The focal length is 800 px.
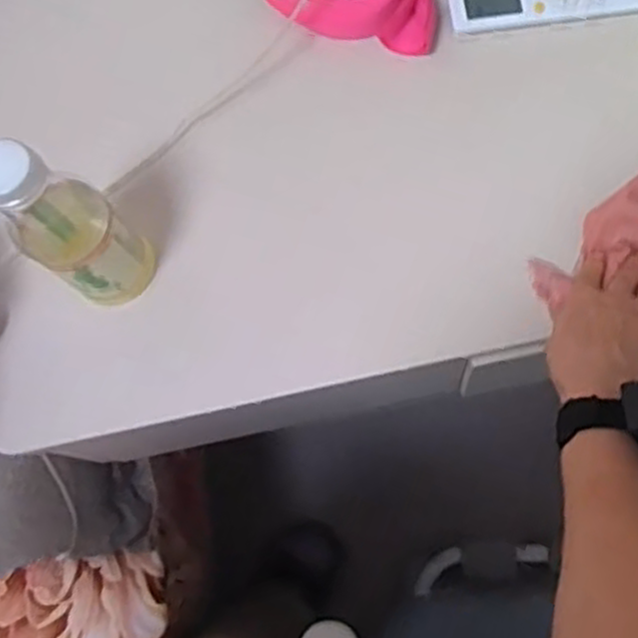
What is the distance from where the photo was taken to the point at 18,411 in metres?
0.661

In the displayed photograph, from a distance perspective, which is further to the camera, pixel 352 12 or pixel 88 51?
pixel 88 51

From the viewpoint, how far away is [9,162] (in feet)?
1.590

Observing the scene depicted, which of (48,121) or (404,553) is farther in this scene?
(404,553)

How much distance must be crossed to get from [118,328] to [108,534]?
1.051 ft

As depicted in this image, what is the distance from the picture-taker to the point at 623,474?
431 millimetres

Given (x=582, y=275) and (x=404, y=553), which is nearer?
(x=582, y=275)

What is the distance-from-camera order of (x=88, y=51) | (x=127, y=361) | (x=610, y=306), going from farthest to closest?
(x=88, y=51), (x=127, y=361), (x=610, y=306)

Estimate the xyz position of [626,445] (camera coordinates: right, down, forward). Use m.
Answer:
(0.173, 0.070, 0.444)

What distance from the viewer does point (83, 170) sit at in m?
0.837

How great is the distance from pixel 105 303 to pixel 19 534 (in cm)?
36.0

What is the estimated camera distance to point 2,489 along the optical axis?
872 mm

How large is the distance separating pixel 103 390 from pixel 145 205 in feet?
0.507

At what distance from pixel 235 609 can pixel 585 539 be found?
97.9cm

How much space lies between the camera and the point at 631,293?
0.569 m

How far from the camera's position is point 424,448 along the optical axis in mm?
1302

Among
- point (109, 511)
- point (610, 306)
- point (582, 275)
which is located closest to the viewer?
point (610, 306)

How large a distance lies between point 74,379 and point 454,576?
2.479 feet

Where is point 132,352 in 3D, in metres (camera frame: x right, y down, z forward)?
(-0.152, 0.024, 0.690)

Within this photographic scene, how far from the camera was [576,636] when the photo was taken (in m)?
0.393

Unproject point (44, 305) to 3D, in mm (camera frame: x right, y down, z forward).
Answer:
(-219, -14, 671)

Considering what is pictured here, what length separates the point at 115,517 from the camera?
0.905m

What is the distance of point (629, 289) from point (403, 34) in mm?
302
